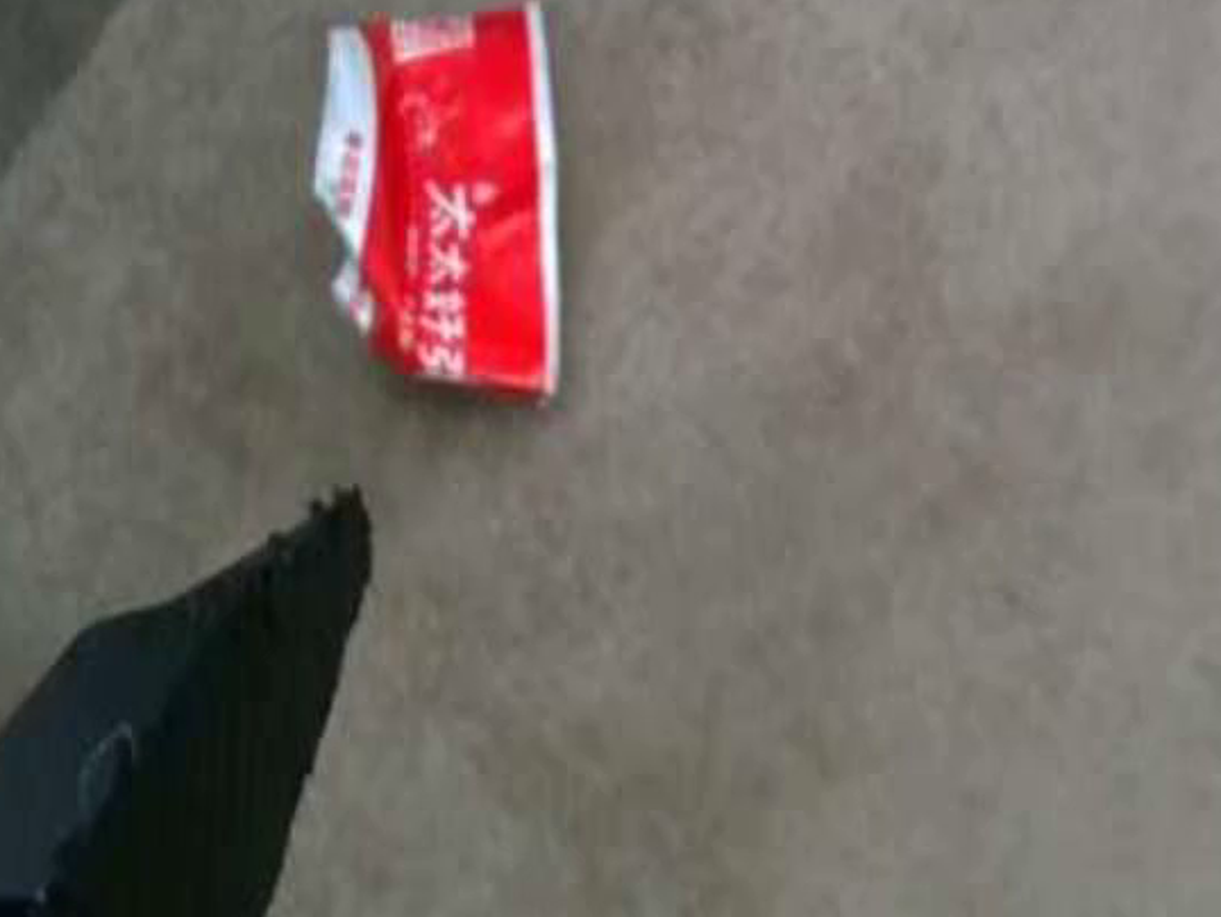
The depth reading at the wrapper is 19.3 inches.
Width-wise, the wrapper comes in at 3.9 inches.
